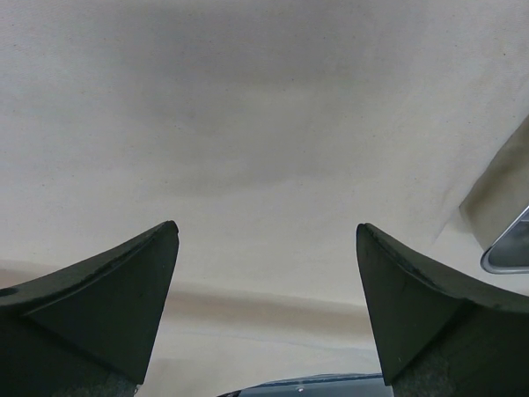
Operator: tcp to the tray at (528, 242) along the approach axis, how far
Robot: The tray at (528, 242) is 57 mm ahead.
Operator: Is the tray at (528, 242) sitting left or right of the fingertips?
Robot: Right, as far as I can tell.
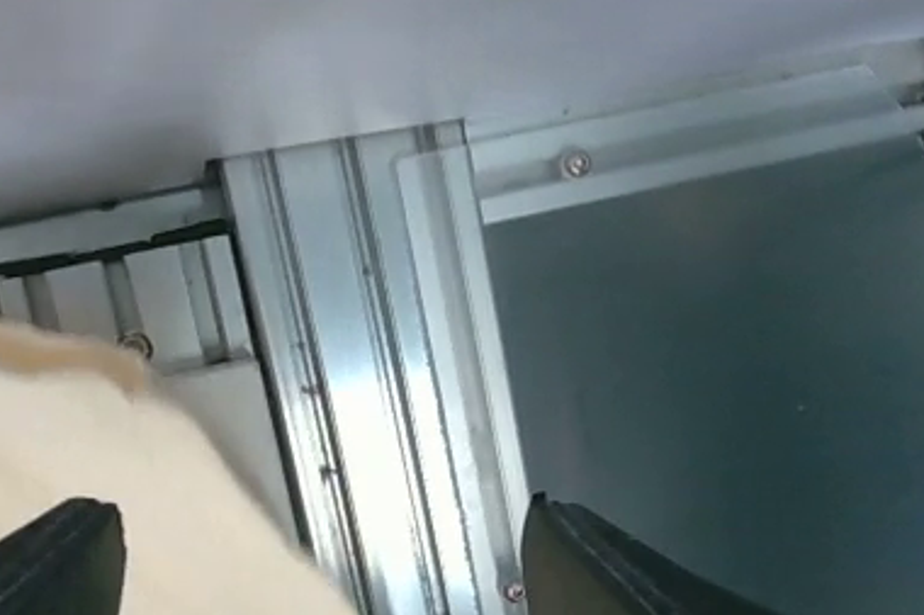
Operator: tcp to the aluminium rail at (365, 441) along the approach axis, how far
Robot: The aluminium rail at (365, 441) is 136 mm ahead.
Operator: Is the aluminium rail at (365, 441) sitting left or right of the fingertips?
Robot: Right, as far as I can tell.
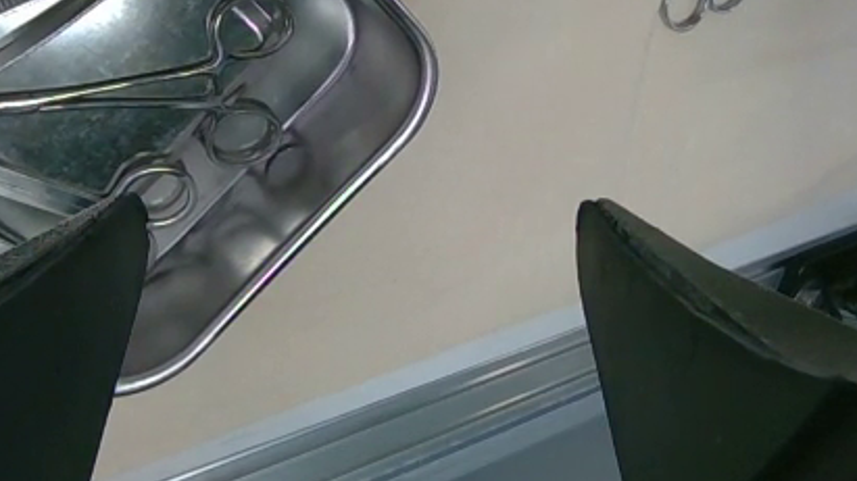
Operator: tcp to the steel tray at (393, 59) along the approach axis, how far
Robot: The steel tray at (393, 59) is 112 mm ahead.
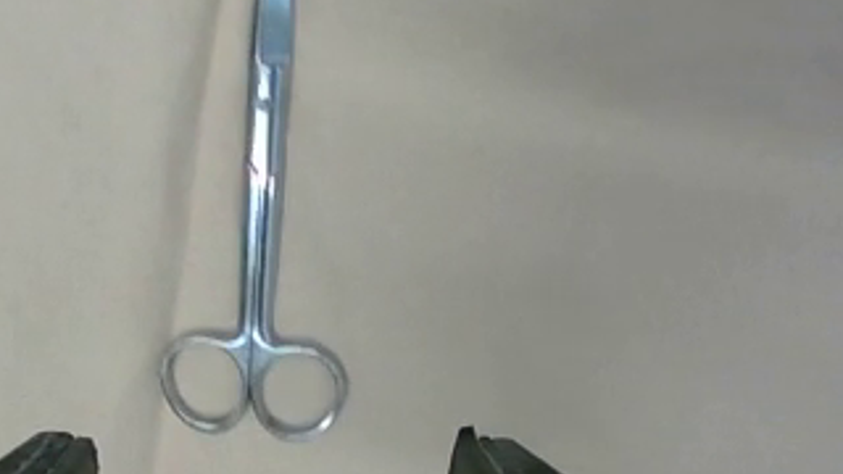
Operator: tcp to the scissors at (259, 209) along the approach axis, how far
Robot: The scissors at (259, 209) is 123 mm ahead.
